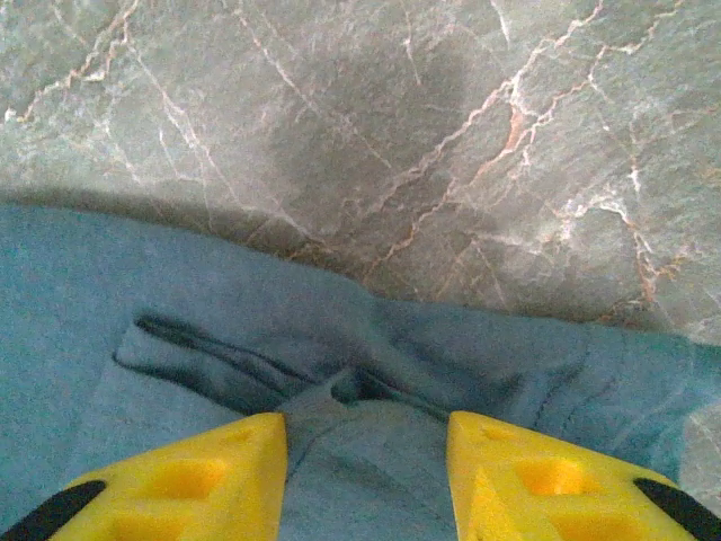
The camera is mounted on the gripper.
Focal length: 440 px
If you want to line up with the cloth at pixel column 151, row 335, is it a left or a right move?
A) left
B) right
A
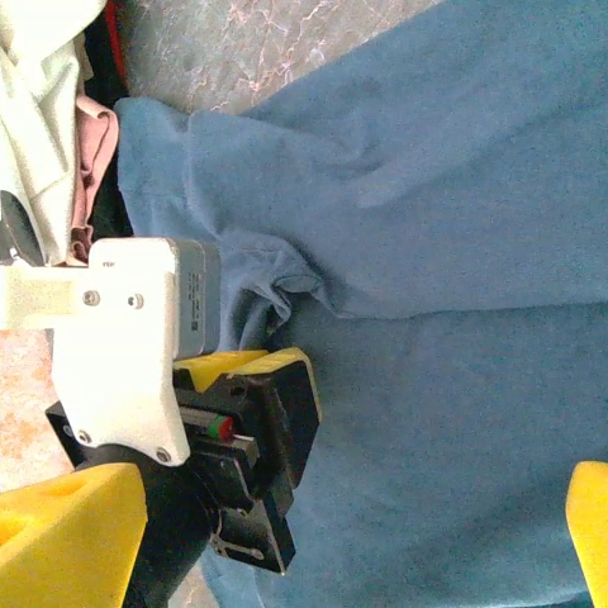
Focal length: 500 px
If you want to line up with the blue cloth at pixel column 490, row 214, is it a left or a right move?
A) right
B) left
A
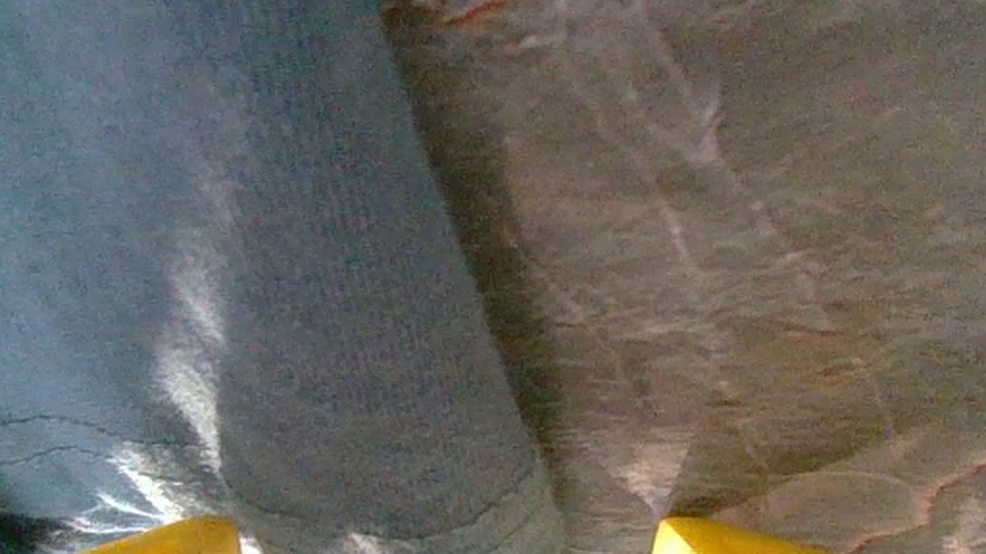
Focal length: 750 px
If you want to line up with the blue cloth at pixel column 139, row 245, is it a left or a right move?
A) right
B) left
B
